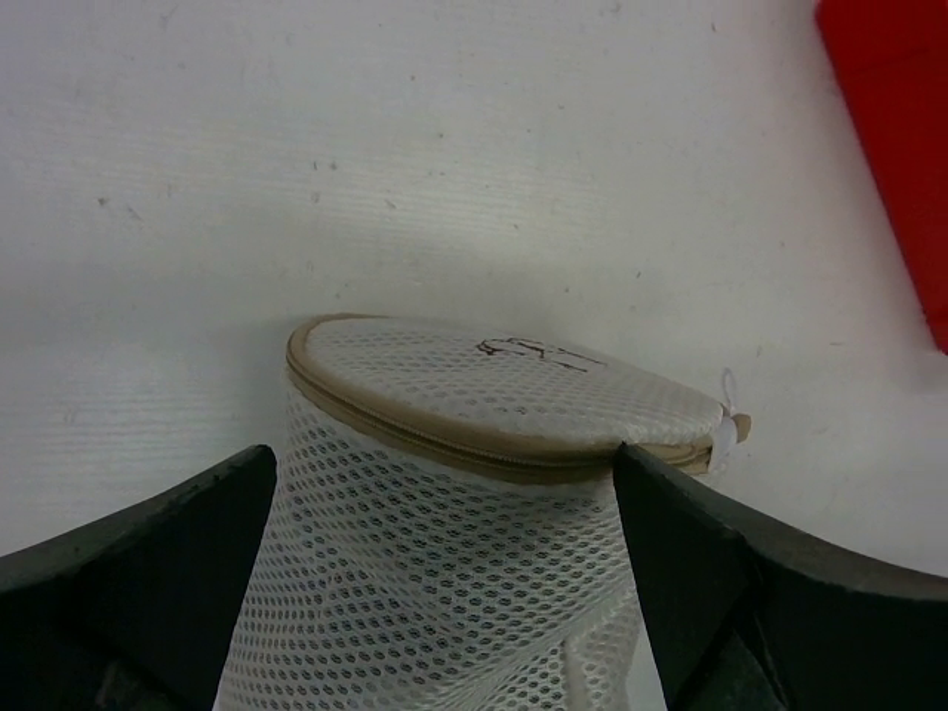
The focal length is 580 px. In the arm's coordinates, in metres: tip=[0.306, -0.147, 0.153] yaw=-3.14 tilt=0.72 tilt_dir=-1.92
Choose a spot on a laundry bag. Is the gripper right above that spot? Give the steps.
Laundry bag: at (442, 569)
Where the gripper would land: (451, 455)
Gap right in the picture: about -0.003 m
Gap up in the picture: about -0.030 m
Picture right, in the arm's axes = (cos(yaw), sin(yaw)) = (cos(-3.14), sin(-3.14)) = (-1.000, -0.002)
Picture up, in the arm's axes = (-sin(yaw), cos(yaw)) = (0.002, -1.000)
Move = gap right * picture right + gap up * picture up = -0.003 * (-1.000, -0.002) + (-0.030) * (0.002, -1.000) = (0.003, 0.030) m
Target = tip + move = (0.306, -0.147) + (0.003, 0.030) = (0.309, -0.117) m
Distance to move = sqrt(0.003^2 + 0.030^2) = 0.030 m
Lined up (within 0.02 m)? 0.030 >= 0.02, so no
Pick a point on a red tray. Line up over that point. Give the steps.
Red tray: at (886, 45)
Where the gripper would land: (451, 455)
Gap right in the picture: about 0.260 m
Gap up in the picture: about 0.163 m
Picture right, in the arm's axes = (cos(yaw), sin(yaw)) = (cos(-3.14), sin(-3.14)) = (-1.000, -0.002)
Picture up, in the arm's axes = (-sin(yaw), cos(yaw)) = (0.002, -1.000)
Move = gap right * picture right + gap up * picture up = 0.260 * (-1.000, -0.002) + 0.163 * (0.002, -1.000) = (-0.260, -0.164) m
Target = tip + move = (0.306, -0.147) + (-0.260, -0.164) = (0.046, -0.311) m
Distance to move = sqrt((-0.260)^2 + (-0.164)^2) = 0.307 m
Lined up before the move (within 0.02 m)? 0.307 >= 0.02, so no
